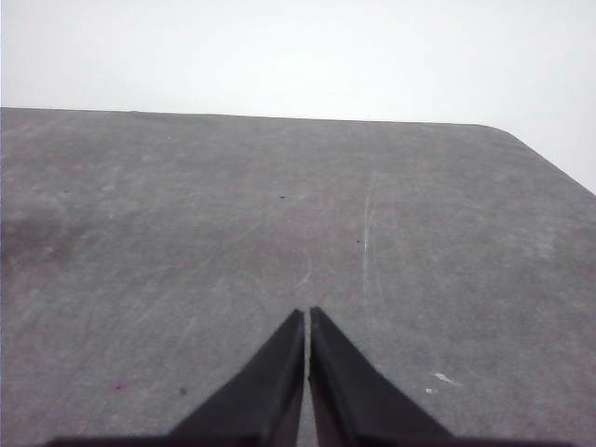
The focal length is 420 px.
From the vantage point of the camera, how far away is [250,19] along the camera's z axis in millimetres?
623

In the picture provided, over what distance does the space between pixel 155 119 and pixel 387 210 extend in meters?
0.415

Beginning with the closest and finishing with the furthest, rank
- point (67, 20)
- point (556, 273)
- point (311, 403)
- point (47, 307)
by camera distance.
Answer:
point (311, 403), point (47, 307), point (556, 273), point (67, 20)

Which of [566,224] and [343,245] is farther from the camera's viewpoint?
[566,224]

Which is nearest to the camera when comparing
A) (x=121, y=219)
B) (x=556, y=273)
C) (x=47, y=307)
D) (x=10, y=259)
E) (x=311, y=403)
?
(x=311, y=403)

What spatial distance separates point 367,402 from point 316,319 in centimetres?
4.8

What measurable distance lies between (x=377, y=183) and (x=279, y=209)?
13.6 cm

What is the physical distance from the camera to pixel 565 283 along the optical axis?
35.5 centimetres

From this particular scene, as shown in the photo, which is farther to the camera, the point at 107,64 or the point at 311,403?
the point at 107,64

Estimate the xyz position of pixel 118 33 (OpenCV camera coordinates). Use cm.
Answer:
(-27.8, -28.1, 62.8)

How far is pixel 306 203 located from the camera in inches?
17.69

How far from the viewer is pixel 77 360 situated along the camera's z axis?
257 millimetres

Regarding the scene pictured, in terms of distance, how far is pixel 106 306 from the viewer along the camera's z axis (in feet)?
0.977

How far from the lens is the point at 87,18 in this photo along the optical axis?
61.7 centimetres

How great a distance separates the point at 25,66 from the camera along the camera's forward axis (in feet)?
2.127

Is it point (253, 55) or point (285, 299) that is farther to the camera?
point (253, 55)

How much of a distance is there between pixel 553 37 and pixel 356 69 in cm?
30.0

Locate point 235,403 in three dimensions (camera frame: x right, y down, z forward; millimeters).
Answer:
(-13, 32, 75)

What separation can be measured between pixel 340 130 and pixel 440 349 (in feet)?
1.475

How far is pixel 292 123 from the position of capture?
0.686 meters

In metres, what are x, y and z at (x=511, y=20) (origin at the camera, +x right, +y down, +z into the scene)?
(0.305, -0.300, 0.628)

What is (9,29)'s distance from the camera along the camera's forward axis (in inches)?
24.46

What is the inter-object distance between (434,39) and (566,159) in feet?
1.069
